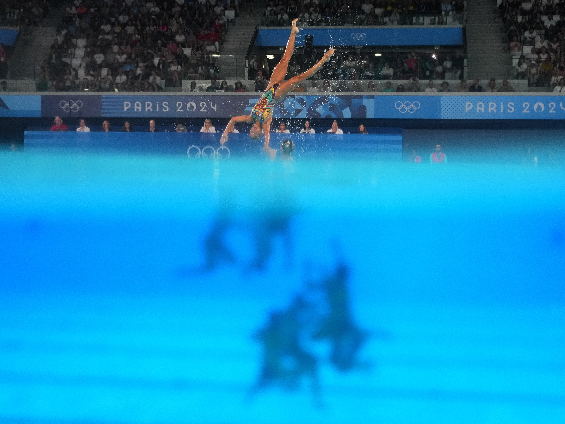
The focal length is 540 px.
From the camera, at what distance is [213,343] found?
3135 mm

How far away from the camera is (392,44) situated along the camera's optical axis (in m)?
21.8

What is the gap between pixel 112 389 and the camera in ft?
8.80

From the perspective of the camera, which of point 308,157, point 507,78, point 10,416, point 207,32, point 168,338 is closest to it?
point 10,416

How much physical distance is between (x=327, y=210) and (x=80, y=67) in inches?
650

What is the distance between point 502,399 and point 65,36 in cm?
2294

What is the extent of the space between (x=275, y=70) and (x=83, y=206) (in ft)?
21.8

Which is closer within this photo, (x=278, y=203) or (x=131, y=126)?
(x=278, y=203)

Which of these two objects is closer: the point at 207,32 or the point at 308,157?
the point at 308,157

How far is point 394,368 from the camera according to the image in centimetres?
290

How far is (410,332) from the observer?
10.7 ft

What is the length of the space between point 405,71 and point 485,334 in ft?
53.5

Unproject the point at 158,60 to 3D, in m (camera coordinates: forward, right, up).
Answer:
(19.72, -4.54, 5.55)

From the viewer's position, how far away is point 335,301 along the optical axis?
368cm

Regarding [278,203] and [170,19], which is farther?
[170,19]

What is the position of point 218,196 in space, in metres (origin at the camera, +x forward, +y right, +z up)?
(7.25, -0.86, 0.21)

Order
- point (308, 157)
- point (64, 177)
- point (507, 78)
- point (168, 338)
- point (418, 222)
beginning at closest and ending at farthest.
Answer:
1. point (168, 338)
2. point (418, 222)
3. point (64, 177)
4. point (308, 157)
5. point (507, 78)

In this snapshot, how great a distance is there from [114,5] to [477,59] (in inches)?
606

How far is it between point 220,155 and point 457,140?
32.5ft

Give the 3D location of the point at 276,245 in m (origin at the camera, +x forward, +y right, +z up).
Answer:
(4.94, -0.06, -0.31)

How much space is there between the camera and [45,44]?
22.4m

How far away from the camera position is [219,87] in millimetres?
19026

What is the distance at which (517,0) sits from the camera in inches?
855
